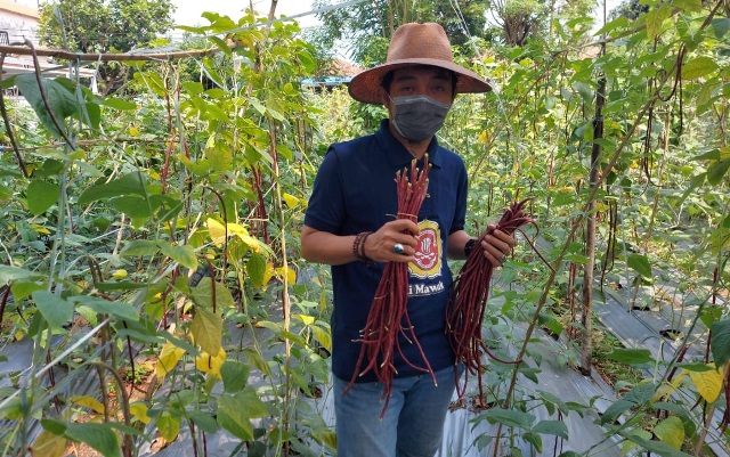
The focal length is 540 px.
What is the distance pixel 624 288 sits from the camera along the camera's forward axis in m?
3.89

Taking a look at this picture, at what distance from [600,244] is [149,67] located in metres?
2.81

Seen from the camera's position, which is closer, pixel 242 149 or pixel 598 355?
pixel 242 149

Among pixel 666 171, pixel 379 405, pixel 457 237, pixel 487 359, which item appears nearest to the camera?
pixel 379 405

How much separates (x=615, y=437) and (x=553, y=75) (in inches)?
64.0

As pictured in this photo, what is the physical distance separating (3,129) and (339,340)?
264cm

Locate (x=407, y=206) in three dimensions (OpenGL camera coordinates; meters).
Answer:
(0.09, 0.04, -1.11)

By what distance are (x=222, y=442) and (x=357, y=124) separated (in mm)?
5410

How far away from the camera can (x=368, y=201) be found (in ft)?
4.44

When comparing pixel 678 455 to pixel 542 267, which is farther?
pixel 542 267

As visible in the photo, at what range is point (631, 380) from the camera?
2.89 meters

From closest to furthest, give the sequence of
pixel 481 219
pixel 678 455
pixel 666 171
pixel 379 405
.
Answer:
1. pixel 678 455
2. pixel 379 405
3. pixel 481 219
4. pixel 666 171

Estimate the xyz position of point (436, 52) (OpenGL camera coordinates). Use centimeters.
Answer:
(18, 44, -136)

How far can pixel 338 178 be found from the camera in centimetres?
135

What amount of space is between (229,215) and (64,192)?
25.0 inches

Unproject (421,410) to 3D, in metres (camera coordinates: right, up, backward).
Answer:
(0.15, -0.50, -1.47)

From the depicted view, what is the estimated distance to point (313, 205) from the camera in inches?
53.8

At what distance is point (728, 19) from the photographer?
1.04 meters

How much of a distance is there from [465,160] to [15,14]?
3147 centimetres

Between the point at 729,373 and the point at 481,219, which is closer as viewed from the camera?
the point at 729,373

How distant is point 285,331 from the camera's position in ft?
4.70

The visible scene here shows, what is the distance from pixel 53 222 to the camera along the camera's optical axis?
3.86m

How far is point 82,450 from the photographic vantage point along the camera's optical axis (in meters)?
2.29
